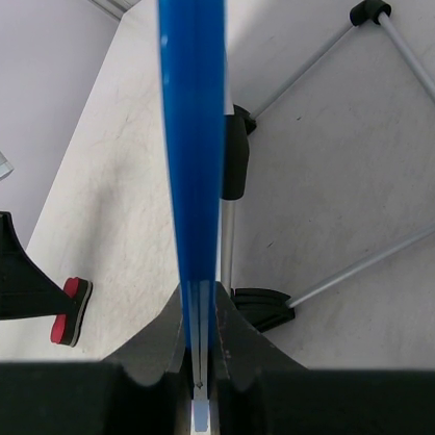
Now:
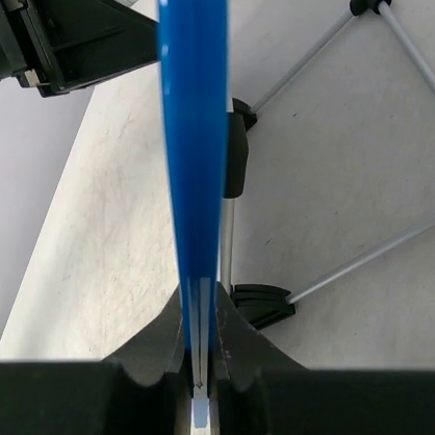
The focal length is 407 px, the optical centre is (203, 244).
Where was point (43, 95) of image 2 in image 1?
moved
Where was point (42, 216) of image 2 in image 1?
[35, 217]
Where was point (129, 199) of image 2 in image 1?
[126, 200]
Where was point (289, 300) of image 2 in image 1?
[290, 304]
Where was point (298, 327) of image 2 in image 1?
[300, 330]
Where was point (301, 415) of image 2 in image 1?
on the gripper
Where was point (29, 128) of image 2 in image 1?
[24, 127]
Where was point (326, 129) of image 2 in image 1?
[330, 134]
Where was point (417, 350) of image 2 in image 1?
[423, 354]
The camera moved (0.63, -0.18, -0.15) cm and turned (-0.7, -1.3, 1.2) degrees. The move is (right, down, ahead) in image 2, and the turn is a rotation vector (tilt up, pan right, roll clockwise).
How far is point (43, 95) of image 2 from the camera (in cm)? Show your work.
Match in image 1: it moved, so can't triangulate
Depth by eye ≈ 26.6 cm
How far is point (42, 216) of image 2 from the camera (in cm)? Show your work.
Match in image 1: (35, 217)
Lens distortion: small
With the camera's turn undone = (35, 217) rotated by (0.7, 1.3, -1.2) degrees = (45, 216)
Parallax in x = 45 - 42 = 3 px, too small to triangulate
Depth by eye ≈ 79.8 cm
